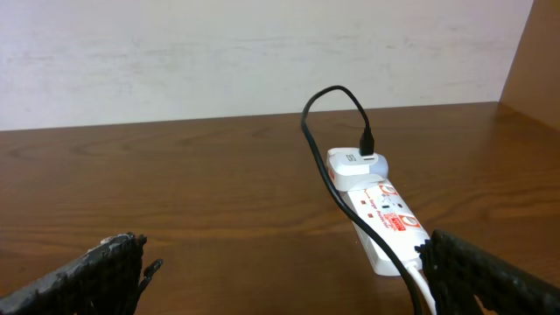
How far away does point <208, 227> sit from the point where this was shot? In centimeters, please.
Around 33.7 cm.
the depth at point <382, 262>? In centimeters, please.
Around 26.8 cm.
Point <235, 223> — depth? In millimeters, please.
Around 340 mm.
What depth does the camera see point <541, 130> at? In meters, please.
Around 0.520 m.
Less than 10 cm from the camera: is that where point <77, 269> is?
Yes.
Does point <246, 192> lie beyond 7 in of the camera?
Yes.
